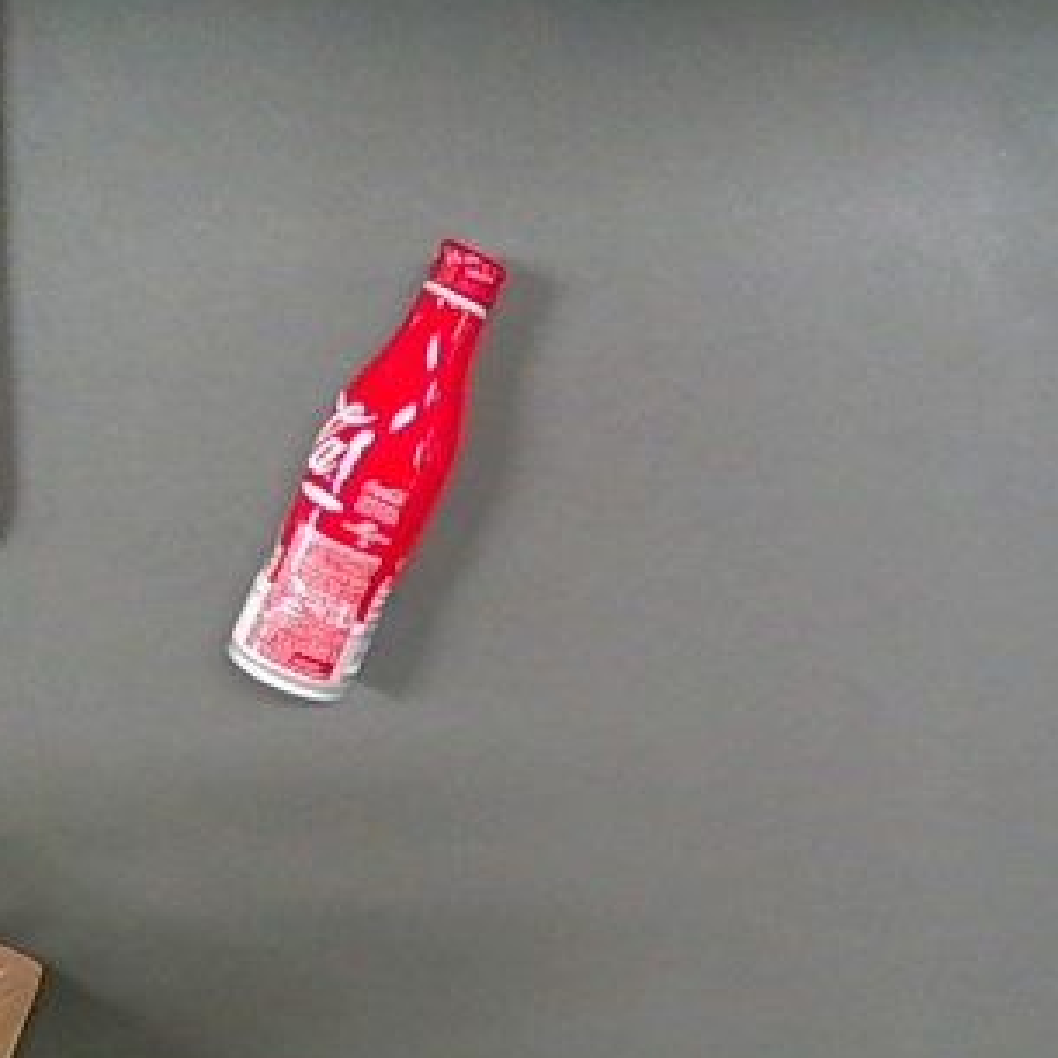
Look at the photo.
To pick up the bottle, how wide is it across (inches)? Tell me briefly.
Around 1.9in, I'd say.

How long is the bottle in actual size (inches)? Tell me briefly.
About 7.4in, I think.

